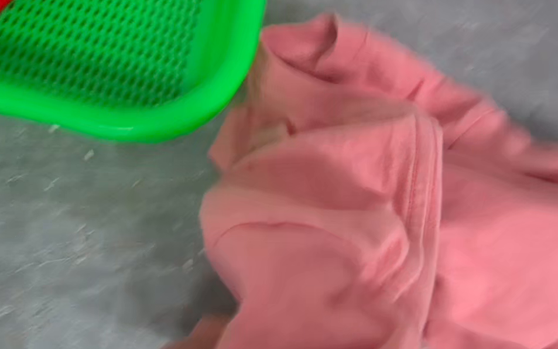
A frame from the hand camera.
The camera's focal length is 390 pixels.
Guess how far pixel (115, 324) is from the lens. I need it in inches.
9.3 inches.

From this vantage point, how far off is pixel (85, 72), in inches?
Looks like 11.1 inches.

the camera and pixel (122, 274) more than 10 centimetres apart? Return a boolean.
True

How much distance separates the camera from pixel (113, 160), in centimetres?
About 27.1 centimetres from the camera.

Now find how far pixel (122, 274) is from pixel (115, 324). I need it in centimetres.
About 2.9 centimetres.

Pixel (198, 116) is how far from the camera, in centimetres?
I'd say 19.3 centimetres.

